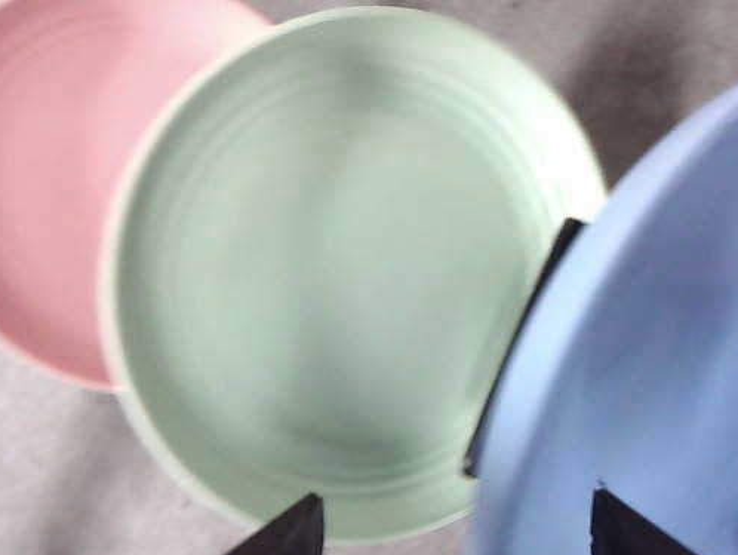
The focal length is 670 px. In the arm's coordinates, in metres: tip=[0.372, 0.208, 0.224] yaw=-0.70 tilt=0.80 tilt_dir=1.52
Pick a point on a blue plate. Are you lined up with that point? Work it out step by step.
Blue plate: pixel (709, 417)
Spot straight below the gripper: (518, 515)
Offset right in the image ≈ 0.026 m
Offset up in the image ≈ 0.030 m
Image right, in the arm's axes = (cos(yaw), sin(yaw)) = (cos(-0.70), sin(-0.70)) = (0.765, -0.644)
Image up, in the arm's axes = (-sin(yaw), cos(yaw)) = (0.644, 0.765)
Move = offset right × image right + offset up × image up = 0.026 × (0.765, -0.644) + 0.030 × (0.644, 0.765) = (0.039, 0.006) m
Goal = tip + move = (0.372, 0.208) + (0.039, 0.006) = (0.411, 0.214) m
Length of the move = √(0.039² + 0.006²) = 0.039 m
Lined up (within 0.02 m)? 0.039 ≥ 0.02, so no
